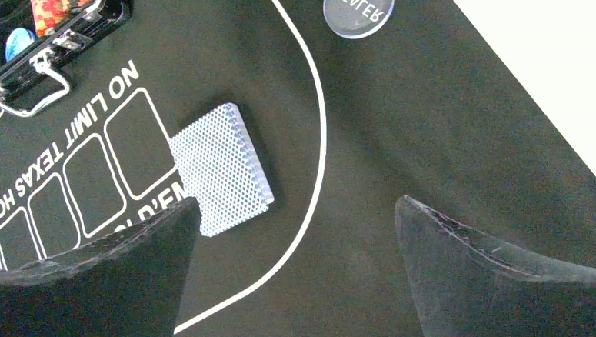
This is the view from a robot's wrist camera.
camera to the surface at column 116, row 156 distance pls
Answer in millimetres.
The depth is 333 mm.
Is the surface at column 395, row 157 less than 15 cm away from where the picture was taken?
No
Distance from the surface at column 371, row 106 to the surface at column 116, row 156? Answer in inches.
Approximately 10.2 in.
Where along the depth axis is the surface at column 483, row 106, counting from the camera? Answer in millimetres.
Its depth is about 202 mm.
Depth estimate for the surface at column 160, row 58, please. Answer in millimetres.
Roughly 311 mm.
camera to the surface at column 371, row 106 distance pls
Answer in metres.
Somewhere near 0.230 m.
